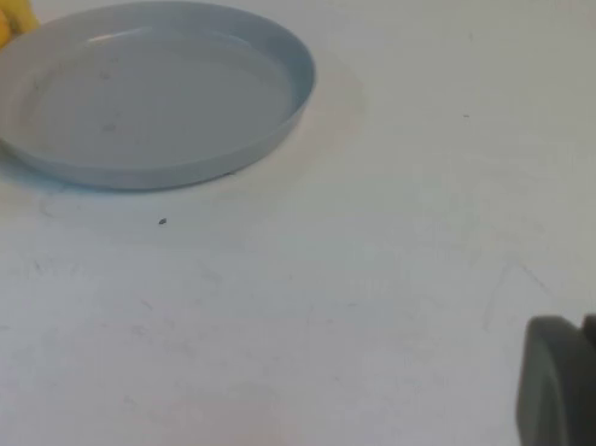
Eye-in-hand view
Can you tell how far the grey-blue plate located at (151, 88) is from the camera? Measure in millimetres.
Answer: about 452mm
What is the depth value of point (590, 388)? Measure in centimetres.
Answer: about 9.0cm
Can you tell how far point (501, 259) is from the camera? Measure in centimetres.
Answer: about 34.3cm
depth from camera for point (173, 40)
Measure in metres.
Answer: about 0.497m
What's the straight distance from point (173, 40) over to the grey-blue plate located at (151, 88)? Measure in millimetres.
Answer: about 61mm
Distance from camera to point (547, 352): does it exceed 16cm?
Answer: no
